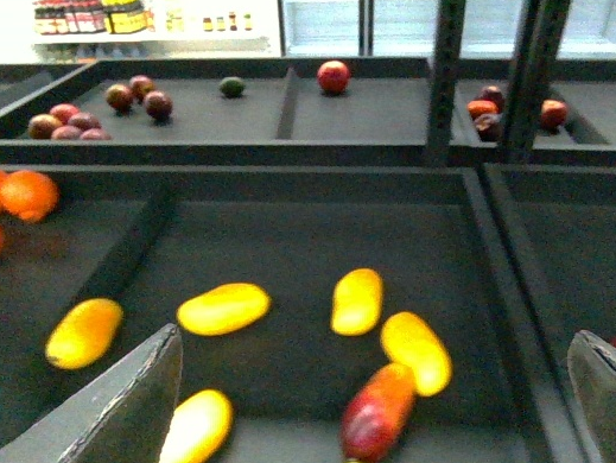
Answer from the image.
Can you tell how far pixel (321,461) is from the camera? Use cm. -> 49.2 centimeters.
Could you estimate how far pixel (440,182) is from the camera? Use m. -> 0.901 meters.
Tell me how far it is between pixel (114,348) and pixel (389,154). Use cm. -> 59.4 centimeters.
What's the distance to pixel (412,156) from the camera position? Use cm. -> 92.5 centimeters.
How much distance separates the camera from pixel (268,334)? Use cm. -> 66.1 centimeters.
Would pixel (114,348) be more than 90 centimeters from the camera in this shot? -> Nope.
